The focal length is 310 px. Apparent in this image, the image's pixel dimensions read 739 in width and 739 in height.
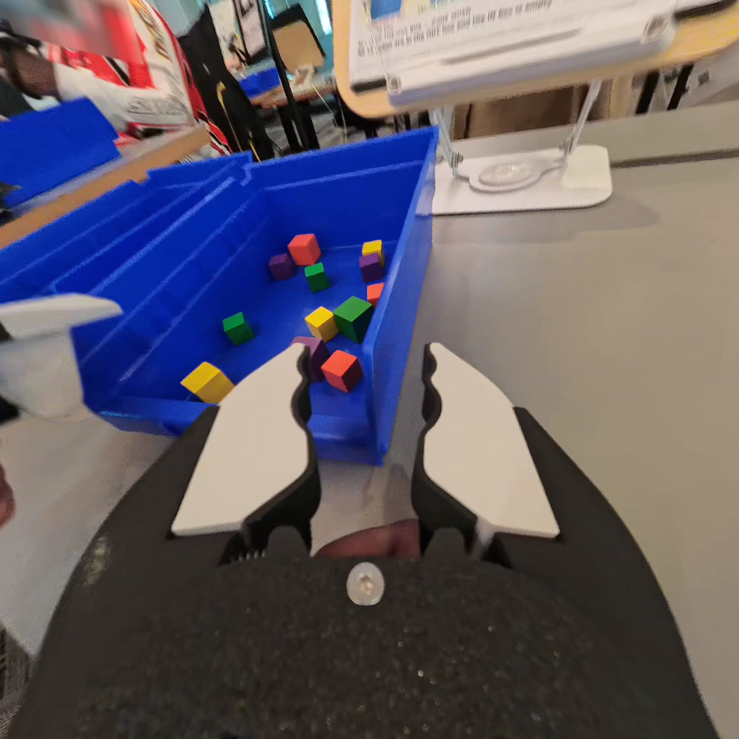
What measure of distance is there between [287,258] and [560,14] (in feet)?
1.01

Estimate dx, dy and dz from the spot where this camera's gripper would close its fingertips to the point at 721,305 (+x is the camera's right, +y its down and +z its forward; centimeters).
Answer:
(24.2, -3.5, 6.9)

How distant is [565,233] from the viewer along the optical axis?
1.007ft

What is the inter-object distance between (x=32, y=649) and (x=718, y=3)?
1.890 ft

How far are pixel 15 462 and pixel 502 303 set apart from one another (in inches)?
17.44

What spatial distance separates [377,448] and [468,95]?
0.33m

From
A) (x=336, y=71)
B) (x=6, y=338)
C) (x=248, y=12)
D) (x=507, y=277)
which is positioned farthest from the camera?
(x=248, y=12)

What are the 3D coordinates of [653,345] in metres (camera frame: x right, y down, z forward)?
(0.187, -0.016, 0.205)

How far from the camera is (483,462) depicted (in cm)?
7.5

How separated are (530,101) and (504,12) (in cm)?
147.9

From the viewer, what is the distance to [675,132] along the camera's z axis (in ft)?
1.27

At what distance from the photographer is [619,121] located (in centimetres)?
45.0

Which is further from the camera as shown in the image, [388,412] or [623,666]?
[388,412]

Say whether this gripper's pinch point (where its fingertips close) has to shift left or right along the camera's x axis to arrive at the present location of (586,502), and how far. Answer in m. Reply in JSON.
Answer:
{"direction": "right", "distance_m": 0.047}

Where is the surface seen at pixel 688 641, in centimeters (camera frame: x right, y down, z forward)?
(12.3, 10.5, 11.9)

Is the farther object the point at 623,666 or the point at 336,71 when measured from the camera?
the point at 336,71

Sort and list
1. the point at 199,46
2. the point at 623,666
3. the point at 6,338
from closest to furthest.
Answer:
1. the point at 623,666
2. the point at 6,338
3. the point at 199,46

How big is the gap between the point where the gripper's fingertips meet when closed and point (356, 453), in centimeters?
5.8

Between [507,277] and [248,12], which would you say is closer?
[507,277]

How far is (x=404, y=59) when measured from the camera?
0.29m

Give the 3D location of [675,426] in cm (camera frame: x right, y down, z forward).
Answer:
(16.8, 3.1, 17.0)

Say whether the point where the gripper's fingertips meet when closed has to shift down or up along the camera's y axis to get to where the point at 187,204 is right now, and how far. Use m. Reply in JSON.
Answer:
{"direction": "up", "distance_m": 0.164}

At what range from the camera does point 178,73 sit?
35.91 inches

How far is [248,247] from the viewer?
1.113ft

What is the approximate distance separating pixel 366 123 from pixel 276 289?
2.66m

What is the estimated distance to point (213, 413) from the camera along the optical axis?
0.09m

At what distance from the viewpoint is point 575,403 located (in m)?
0.19
